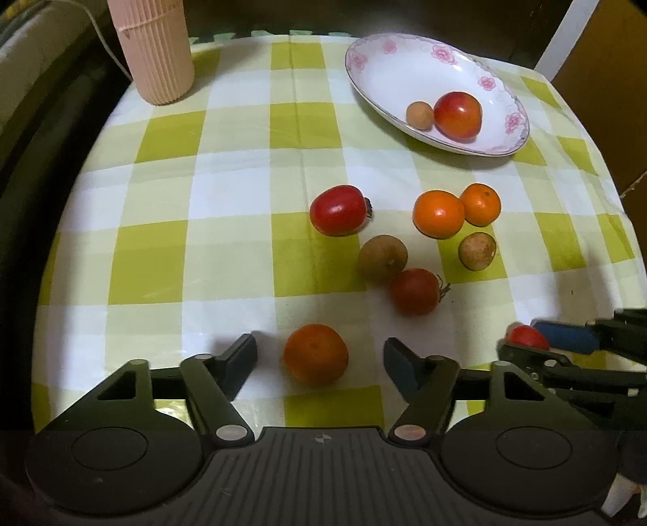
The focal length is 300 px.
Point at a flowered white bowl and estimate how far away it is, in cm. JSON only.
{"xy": [394, 70], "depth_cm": 25.4}
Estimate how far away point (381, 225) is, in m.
0.202
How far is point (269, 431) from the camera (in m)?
0.060
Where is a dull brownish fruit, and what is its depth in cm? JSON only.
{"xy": [383, 254], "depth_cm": 16.8}
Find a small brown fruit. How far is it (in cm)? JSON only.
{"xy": [419, 112], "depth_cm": 20.9}
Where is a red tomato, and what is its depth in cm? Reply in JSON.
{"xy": [338, 212], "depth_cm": 17.6}
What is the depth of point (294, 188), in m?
0.204
